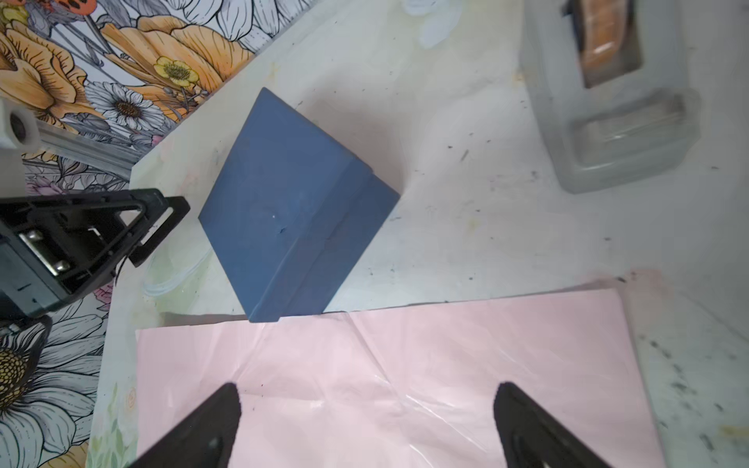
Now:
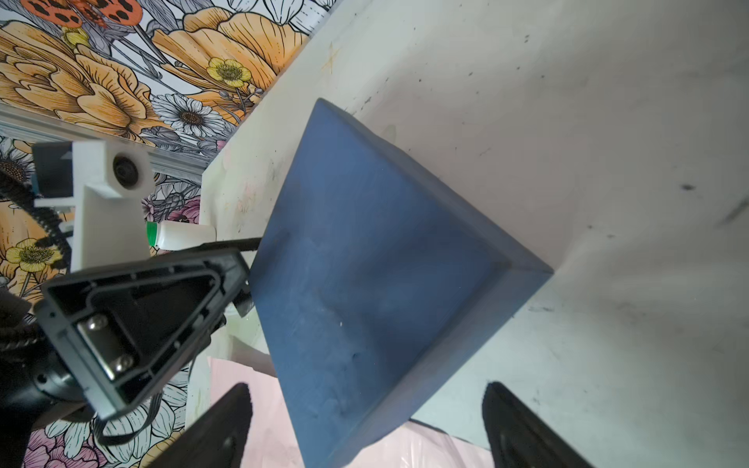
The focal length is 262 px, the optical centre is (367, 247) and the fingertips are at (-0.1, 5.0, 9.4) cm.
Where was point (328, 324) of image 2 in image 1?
[265, 216]
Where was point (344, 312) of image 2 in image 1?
[276, 209]
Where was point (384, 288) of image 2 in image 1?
[301, 189]
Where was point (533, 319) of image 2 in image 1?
[391, 226]
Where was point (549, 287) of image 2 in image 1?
[398, 205]
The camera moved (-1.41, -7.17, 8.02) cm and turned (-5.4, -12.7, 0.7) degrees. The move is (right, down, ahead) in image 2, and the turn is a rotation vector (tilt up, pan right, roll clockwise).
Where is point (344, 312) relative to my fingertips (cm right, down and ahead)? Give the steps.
In image 1: (276, 209)
Lens distortion: small
With the camera's turn undone = (276, 209) rotated by (5.4, 12.7, -0.7) degrees = (336, 187)
Disparity in y = 187 - 312 = -125 px
Pixels from centre = 187 - 247 = -60 px
Depth = (focal length * move down - pixels from centre * move ahead) / disparity = (262 * (-7.17) - (-60) * 8.02) / (-125) = (-1878.54 - (-481.2)) / (-125) = -1397.34 / (-125) = 11.2 cm
Right of the camera ≈ -1.0 cm
Down from the camera ≈ 2.6 cm
Offset = (right, down, depth) - fingertips = (-1.0, 2.6, 11.2) - (-0.1, 5.0, 9.4) = (-0.9, -2.4, 1.8) cm
Is that point where the fingertips would close? no
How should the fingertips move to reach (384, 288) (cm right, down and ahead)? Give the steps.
In image 1: (301, 189)
Lens distortion: small, but non-square pixels can throw off triangulation
Depth ≈ 10.1 cm
Right of the camera ≈ 0.6 cm
Down from the camera ≈ 1.4 cm
Offset = (right, down, depth) - fingertips = (0.6, 1.4, 10.1) - (-0.1, 5.0, 9.4) = (0.7, -3.6, 0.7) cm
Is that point where the fingertips would close? no
